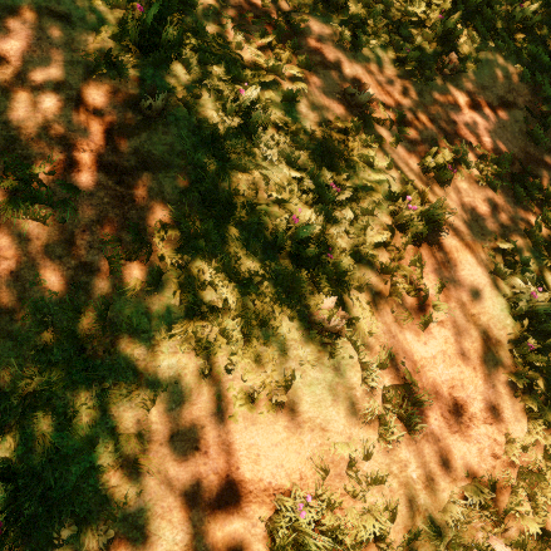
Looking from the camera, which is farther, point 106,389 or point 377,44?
point 377,44

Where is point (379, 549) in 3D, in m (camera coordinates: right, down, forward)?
(0.86, 2.33, 3.90)

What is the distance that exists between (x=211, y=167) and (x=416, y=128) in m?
3.38

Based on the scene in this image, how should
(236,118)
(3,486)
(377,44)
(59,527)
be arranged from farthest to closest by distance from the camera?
1. (377,44)
2. (236,118)
3. (59,527)
4. (3,486)

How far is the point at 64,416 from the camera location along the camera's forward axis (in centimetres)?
310

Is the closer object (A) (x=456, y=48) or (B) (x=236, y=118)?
(B) (x=236, y=118)

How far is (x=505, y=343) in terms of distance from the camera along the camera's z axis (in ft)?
17.0

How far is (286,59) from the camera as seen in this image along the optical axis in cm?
535

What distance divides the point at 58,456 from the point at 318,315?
8.69 ft

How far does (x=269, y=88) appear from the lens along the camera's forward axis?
5.12 meters

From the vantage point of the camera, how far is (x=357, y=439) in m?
4.13

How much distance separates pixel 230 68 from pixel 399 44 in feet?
10.5

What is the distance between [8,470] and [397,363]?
3.66m

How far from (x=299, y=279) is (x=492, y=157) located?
4.15 metres

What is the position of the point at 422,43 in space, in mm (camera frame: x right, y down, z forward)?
(2486, -4001, 6823)

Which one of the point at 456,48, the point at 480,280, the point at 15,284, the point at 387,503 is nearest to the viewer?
the point at 15,284

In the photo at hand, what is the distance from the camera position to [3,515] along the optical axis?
268cm

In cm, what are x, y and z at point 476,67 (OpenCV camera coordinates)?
(345, -365, 708)

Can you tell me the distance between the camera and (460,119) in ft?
21.5

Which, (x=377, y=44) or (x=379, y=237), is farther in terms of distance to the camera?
(x=377, y=44)

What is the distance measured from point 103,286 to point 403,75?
5.67 meters

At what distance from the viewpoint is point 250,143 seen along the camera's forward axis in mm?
4715

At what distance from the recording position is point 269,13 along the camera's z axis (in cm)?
558
